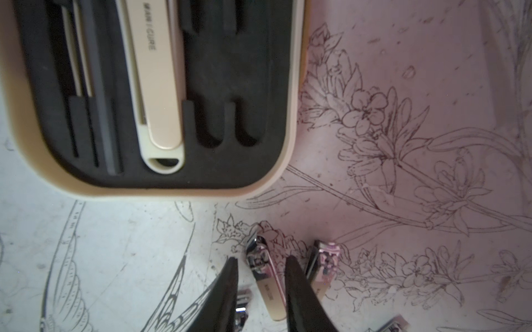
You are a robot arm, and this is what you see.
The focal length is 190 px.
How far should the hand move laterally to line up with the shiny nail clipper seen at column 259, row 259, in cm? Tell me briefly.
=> About 0.2 cm to the left.
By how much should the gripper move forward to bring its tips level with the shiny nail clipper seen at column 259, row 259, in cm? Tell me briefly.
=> 0.5 cm along the approach axis.
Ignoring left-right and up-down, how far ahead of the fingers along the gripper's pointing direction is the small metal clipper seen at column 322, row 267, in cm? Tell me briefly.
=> 0.6 cm forward.
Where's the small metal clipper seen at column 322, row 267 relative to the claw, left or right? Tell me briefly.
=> From what I can see, right.
